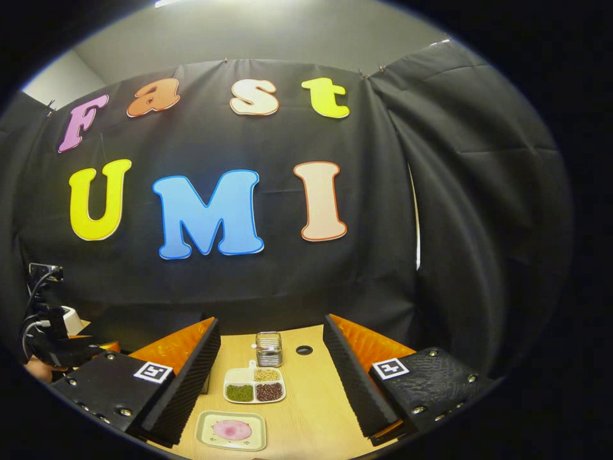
**Question:** Length of the straight line joining the spot at pixel [151, 167] and the spot at pixel [177, 154] (millimetres)? Format: JSON
**Answer:** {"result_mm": 101}

**Question:** The spot at pixel [417, 115] nearer to the lens than the spot at pixel [151, 167]? Format: JSON
**Answer:** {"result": false}

**Question:** How far is the spot at pixel [216, 179] from me, looking through this camera (millimetres)? Format: JSON
**Answer:** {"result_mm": 568}

**Question:** Please report the distance between the lens and the spot at pixel [421, 275]. Give it in millimetres. Format: JSON
**Answer:** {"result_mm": 694}

**Question:** Estimate depth: the spot at pixel [177, 154]. Give it in millimetres. Format: JSON
**Answer:** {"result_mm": 521}

